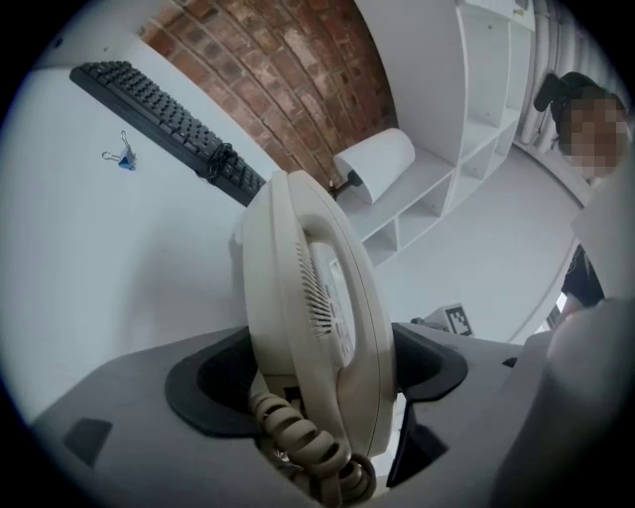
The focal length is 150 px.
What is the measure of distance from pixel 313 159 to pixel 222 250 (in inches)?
17.87

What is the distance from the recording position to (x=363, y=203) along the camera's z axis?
1.397 ft

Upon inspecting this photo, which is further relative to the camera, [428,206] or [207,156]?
[428,206]

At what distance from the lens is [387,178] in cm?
32.1

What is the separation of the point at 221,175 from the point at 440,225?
3.672ft

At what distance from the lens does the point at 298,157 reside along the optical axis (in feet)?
1.444

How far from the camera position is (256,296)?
0.079 metres

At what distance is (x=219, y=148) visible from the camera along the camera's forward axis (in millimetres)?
203

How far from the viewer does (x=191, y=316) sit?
86mm

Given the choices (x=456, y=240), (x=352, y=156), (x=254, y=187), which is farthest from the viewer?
(x=456, y=240)

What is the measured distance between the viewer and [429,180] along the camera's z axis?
1.146 feet

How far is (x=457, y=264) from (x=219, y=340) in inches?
42.09

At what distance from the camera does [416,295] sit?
2.557 feet

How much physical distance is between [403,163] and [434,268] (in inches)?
28.61

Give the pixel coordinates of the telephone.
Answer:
(318, 308)

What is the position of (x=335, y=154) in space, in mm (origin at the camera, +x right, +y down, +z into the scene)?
(54, -353, 481)

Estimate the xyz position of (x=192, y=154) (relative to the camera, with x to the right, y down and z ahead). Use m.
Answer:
(-0.181, -0.140, 0.152)

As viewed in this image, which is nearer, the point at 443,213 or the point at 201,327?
the point at 201,327
